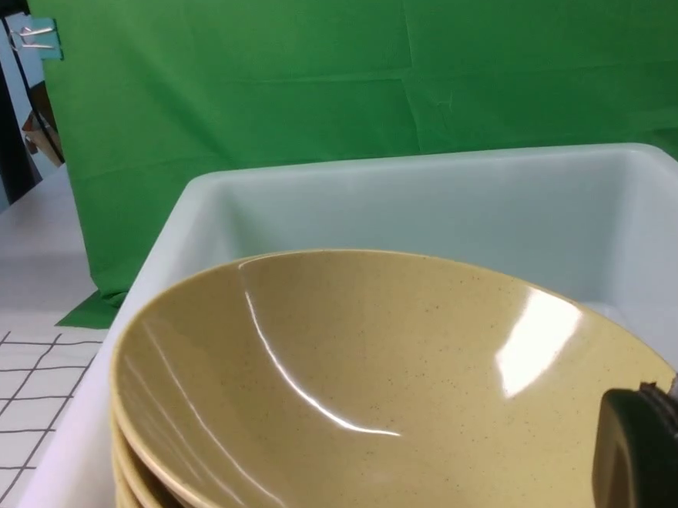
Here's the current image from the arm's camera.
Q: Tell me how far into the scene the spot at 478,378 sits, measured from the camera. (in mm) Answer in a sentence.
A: Relative to the camera, the spot at 478,378 sits at a depth of 333 millimetres.
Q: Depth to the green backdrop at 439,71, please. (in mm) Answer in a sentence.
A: The photo places the green backdrop at 439,71 at a depth of 571 millimetres.
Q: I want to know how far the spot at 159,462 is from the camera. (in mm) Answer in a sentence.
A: The camera is separated from the spot at 159,462 by 203 millimetres.
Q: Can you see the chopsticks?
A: Nope.
